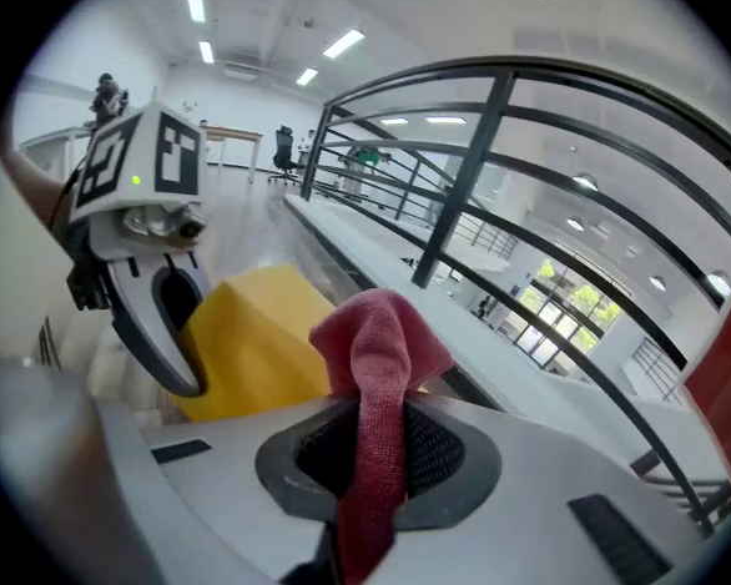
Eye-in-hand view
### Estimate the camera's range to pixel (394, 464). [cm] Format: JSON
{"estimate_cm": 6.7}

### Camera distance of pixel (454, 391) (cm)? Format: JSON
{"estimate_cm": 42.8}

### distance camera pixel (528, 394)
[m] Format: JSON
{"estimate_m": 0.349}

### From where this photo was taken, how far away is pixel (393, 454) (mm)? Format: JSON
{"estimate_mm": 68}

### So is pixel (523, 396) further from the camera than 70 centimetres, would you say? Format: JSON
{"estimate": false}

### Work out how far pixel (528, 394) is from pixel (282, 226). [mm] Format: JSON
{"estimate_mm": 1412}

